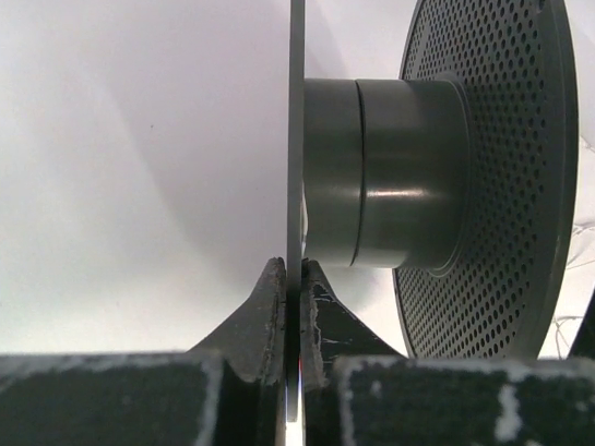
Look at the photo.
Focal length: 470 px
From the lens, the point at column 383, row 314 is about 0.30 metres away.
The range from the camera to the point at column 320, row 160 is 0.16 metres.
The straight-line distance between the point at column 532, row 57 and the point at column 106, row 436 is 0.14 metres.
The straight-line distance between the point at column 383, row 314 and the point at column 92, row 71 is 0.24 metres.
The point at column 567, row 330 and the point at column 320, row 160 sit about 0.25 metres from each other.
